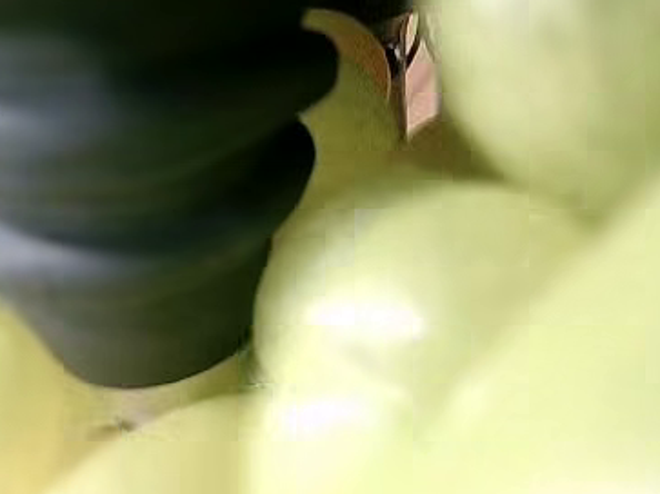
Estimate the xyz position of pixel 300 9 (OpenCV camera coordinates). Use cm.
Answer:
(-0.3, -2.3, 6.2)

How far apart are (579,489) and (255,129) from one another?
0.169 feet

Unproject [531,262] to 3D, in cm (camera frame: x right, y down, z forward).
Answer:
(2.5, 0.2, 6.9)

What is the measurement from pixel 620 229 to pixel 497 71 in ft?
0.08

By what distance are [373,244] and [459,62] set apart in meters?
0.02

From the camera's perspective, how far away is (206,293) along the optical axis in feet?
0.23

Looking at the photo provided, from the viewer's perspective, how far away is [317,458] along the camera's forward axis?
6.9 cm

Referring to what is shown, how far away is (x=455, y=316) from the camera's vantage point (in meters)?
0.07

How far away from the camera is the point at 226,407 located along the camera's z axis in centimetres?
8.1

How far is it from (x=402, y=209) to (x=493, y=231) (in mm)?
12

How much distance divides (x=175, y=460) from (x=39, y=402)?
24mm

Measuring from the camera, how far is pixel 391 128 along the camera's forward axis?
9.7 centimetres

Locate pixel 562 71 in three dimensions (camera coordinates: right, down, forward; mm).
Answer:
(28, -20, 69)

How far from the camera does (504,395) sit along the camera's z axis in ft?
0.22

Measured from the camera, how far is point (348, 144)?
0.09m

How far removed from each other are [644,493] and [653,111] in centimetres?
4.3

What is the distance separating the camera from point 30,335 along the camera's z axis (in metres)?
0.09

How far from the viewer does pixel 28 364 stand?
0.09 metres
